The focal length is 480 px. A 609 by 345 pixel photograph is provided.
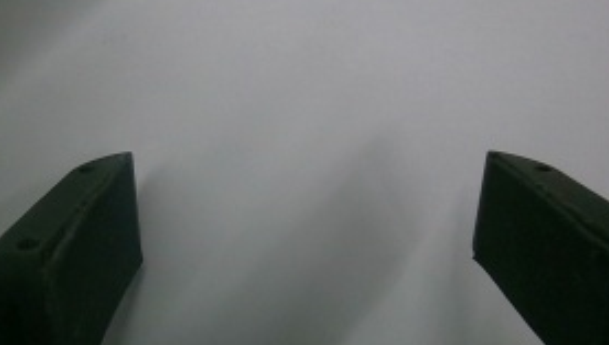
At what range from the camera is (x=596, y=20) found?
0.539ft

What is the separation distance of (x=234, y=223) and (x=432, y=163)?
2.22 inches

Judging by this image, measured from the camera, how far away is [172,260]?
107 mm

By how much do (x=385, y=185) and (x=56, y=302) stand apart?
86mm

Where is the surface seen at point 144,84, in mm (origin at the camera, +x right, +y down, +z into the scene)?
(-41, -22, 116)

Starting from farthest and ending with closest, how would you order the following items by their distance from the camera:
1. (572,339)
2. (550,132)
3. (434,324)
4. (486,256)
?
1. (550,132)
2. (434,324)
3. (486,256)
4. (572,339)

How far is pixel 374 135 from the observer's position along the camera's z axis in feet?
0.427

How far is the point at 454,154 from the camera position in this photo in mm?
135

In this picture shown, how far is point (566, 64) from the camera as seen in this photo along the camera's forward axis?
15.5 centimetres

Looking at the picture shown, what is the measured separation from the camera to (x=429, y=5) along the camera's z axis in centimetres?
14.8

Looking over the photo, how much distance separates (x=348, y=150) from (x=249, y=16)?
0.046m

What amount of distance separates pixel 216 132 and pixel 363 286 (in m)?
0.052

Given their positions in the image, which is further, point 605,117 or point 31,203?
point 605,117

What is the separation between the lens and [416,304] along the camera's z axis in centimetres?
12.1

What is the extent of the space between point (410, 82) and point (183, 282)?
0.082m

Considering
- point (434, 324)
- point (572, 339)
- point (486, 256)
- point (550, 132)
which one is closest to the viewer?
point (572, 339)

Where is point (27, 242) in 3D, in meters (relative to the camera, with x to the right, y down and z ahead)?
(-0.037, 0.010, 0.061)

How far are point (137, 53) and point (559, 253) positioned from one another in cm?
10.1

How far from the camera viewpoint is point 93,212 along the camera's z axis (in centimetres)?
7.1

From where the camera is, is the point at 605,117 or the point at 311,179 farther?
the point at 605,117

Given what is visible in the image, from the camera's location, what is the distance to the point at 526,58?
152mm

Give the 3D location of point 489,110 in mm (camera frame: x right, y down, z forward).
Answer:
(53, -18, 142)
